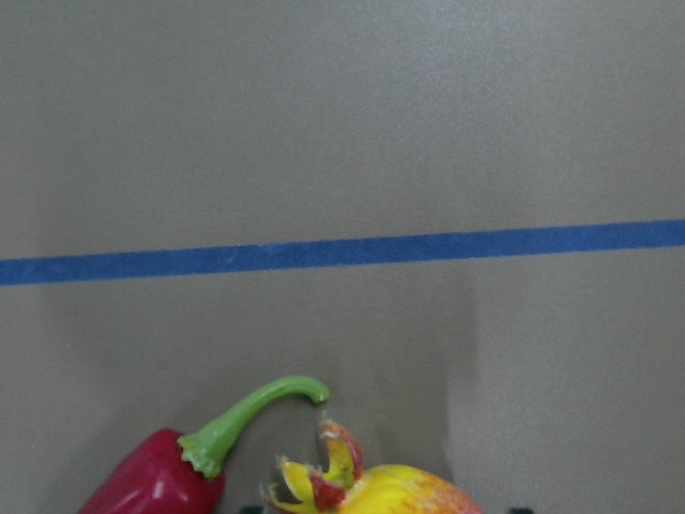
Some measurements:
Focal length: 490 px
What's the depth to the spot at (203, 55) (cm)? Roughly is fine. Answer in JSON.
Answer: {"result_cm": 18}
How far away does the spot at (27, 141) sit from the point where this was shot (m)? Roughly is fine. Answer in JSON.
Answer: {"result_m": 0.19}
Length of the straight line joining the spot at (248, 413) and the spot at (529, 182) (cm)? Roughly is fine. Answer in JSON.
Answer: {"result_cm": 13}
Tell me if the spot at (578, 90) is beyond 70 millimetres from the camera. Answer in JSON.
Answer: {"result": true}
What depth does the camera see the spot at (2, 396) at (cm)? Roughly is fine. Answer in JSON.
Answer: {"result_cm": 19}
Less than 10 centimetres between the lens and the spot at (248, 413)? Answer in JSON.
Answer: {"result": false}
